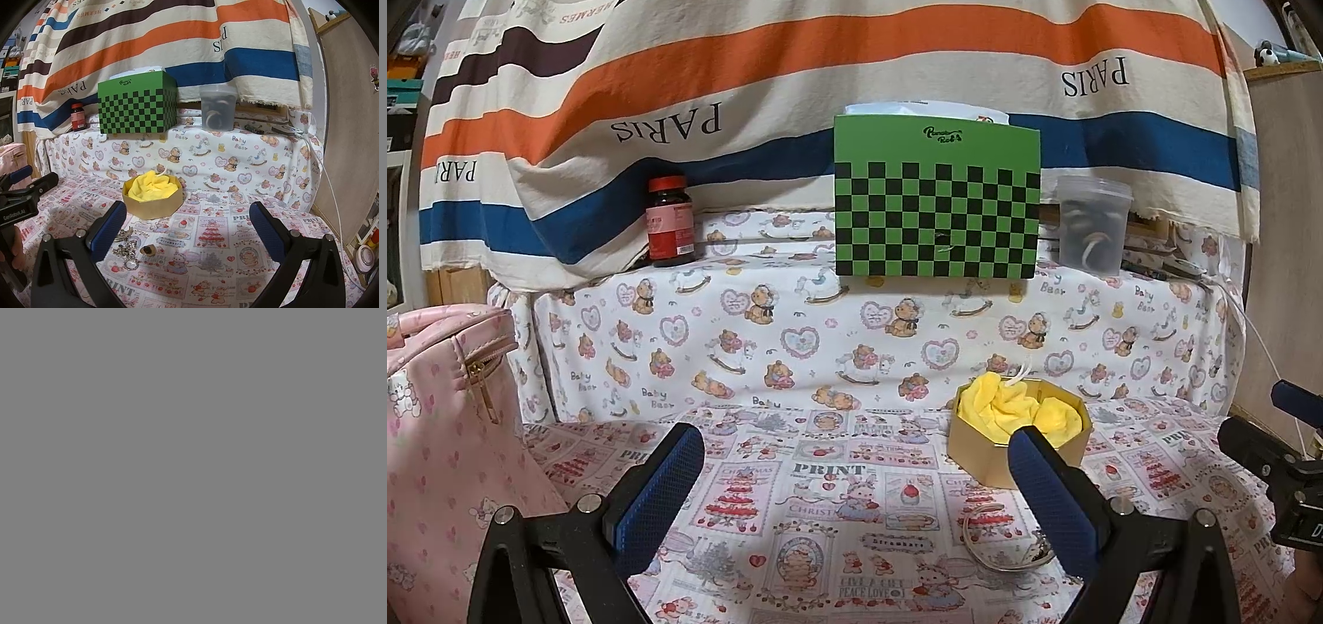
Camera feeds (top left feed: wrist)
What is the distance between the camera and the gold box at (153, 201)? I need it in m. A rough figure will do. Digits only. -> 0.23
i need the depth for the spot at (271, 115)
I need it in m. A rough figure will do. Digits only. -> 0.39
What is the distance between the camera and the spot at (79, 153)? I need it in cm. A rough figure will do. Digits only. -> 37
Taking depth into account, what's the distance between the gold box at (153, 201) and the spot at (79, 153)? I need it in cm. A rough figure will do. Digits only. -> 33
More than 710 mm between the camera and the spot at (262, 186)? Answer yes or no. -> No
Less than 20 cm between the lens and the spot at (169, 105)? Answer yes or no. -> No
